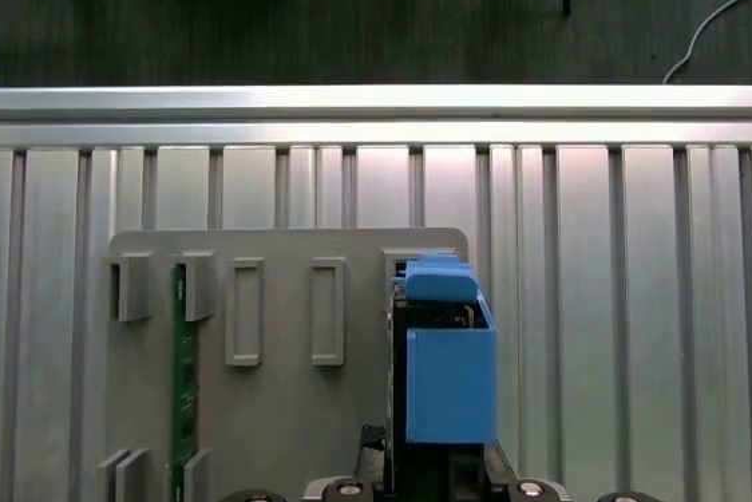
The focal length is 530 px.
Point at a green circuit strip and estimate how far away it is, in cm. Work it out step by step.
Position in the image: (185, 364)
Edges: (183, 496), (185, 267)
Size in the image = sqrt((185 - 183)^2 + (496 - 267)^2) = 229 px
Physical size: about 12.0 cm
Distance = focal length * physical size / size in the image = 530 * 12.0 / 229 = 27.8 cm
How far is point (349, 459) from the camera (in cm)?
29.6
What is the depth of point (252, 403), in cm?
29.6
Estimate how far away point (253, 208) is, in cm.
31.1
